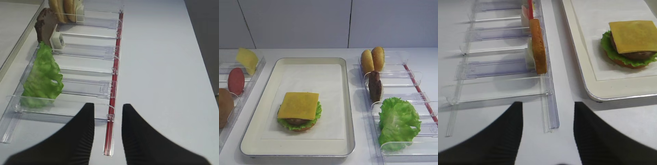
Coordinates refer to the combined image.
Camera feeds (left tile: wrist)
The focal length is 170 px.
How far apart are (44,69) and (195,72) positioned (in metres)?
0.311

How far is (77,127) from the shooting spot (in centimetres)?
8.3

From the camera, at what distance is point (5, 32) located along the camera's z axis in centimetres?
42.4

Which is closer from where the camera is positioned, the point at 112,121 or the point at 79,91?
the point at 112,121

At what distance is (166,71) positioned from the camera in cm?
36.9

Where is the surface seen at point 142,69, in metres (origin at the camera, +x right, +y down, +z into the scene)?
(0.070, -0.016, 0.369)

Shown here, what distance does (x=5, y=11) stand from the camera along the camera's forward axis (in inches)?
18.84

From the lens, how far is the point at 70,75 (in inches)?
13.92

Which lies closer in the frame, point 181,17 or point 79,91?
point 79,91

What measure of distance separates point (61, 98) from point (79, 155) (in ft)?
0.872

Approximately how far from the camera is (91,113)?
100 millimetres

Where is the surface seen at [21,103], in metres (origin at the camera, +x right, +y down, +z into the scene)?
(-0.159, 0.046, 0.300)

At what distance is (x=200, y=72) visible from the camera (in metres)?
0.372

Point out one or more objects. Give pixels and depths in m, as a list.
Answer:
- red strip (114, 82): 0.346 m

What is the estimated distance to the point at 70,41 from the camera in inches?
16.36

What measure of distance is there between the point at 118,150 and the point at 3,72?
276 mm

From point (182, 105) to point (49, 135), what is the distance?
0.245 metres

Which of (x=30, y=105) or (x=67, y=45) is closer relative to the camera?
(x=30, y=105)
